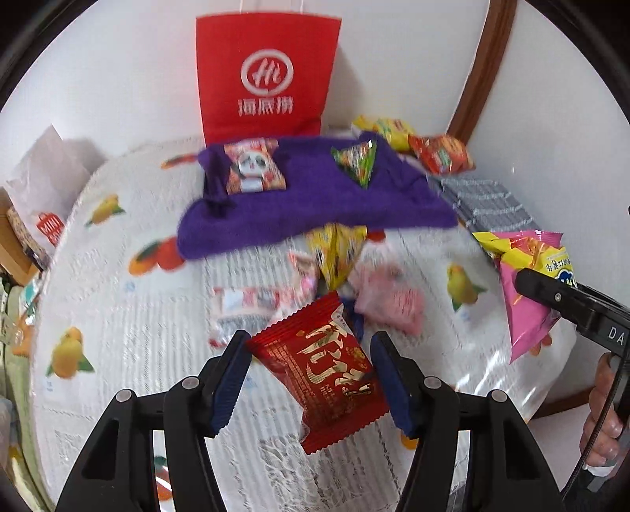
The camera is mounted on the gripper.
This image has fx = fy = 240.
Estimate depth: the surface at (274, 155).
37.2 centimetres.
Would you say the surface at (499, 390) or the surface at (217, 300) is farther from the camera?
I'd go with the surface at (217, 300).
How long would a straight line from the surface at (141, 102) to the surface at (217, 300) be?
Somewhere around 47.8 centimetres.
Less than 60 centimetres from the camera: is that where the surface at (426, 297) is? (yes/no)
yes
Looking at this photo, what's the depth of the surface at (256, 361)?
19.5 centimetres or so.
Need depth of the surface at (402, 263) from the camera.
28.2 centimetres.
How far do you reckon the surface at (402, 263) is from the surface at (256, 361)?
Close to 20.1 centimetres.
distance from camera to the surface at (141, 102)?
Looks like 31.7 centimetres.
